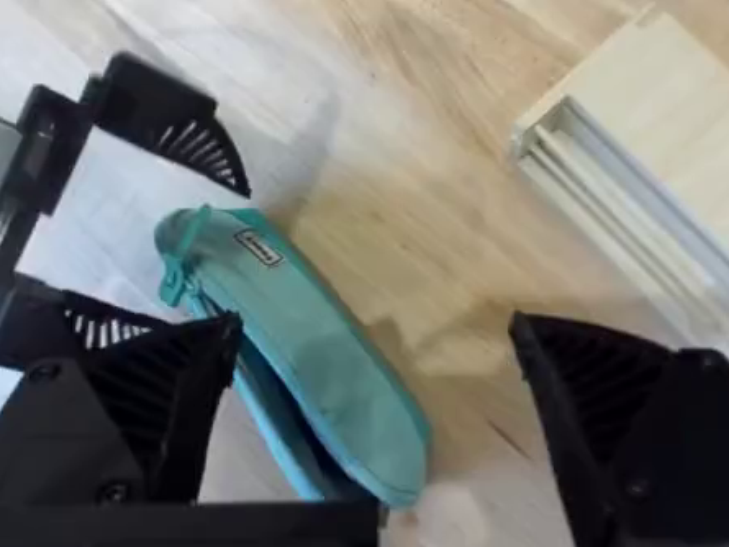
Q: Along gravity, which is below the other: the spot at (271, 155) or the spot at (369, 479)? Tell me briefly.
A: The spot at (271, 155) is lower.
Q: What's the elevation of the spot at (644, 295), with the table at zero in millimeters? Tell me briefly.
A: Its height is 0 millimetres.
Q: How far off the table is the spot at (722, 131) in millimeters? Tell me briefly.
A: Its height is 54 millimetres.
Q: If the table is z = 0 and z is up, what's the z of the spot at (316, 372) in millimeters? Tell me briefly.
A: It's 79 millimetres up.
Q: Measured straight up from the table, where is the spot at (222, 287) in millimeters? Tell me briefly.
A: Its height is 101 millimetres.
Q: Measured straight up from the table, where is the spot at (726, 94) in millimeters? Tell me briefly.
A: It's 52 millimetres up.
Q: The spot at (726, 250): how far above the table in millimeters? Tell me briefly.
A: It's 57 millimetres up.
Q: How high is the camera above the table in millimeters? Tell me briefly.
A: The camera is at 414 millimetres.
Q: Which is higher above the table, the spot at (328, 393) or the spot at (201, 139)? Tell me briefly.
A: The spot at (201, 139) is higher.
